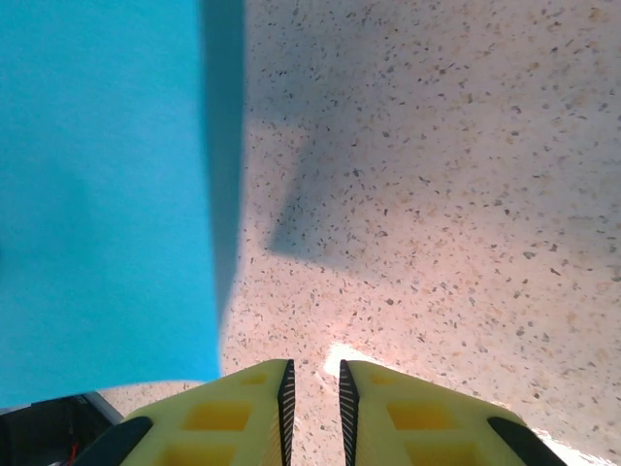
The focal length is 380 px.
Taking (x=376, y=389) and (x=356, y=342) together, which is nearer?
(x=376, y=389)

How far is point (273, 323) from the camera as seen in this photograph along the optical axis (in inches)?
9.95

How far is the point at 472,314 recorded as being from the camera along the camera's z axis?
7.08 inches

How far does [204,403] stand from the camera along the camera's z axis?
0.069 metres

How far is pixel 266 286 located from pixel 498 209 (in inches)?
5.91

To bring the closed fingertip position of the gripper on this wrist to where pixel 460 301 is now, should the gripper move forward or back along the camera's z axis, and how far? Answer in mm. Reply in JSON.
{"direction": "forward", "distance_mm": 90}

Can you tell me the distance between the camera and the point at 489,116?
0.176m

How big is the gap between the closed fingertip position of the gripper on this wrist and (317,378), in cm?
14.7

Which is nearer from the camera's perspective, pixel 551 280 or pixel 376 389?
pixel 376 389

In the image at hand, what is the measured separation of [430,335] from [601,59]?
140 mm

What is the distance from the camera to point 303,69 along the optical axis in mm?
241

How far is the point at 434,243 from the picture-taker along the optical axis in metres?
0.191

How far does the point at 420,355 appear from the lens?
0.637 feet

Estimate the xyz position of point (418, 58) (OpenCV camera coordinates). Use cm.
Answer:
(5.6, -9.3, 19.7)

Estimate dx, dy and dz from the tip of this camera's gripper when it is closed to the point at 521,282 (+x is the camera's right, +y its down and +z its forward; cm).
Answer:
(9.2, -1.4, 7.5)

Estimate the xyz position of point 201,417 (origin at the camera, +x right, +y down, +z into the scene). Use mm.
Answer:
(-20, 33, 70)

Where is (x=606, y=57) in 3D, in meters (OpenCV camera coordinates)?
(0.119, -0.072, 0.151)

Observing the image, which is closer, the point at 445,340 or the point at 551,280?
the point at 551,280

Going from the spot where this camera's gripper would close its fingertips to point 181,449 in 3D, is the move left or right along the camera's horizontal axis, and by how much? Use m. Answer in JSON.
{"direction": "left", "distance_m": 0.021}

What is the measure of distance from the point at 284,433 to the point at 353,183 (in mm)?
159

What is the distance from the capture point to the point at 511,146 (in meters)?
0.171

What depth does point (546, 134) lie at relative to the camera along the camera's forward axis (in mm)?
163

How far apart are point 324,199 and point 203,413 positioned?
172 mm

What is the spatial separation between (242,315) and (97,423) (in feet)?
0.784

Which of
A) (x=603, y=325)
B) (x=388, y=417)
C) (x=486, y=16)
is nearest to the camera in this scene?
(x=388, y=417)

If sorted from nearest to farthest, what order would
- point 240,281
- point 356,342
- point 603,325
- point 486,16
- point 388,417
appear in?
point 388,417 < point 603,325 < point 486,16 < point 356,342 < point 240,281
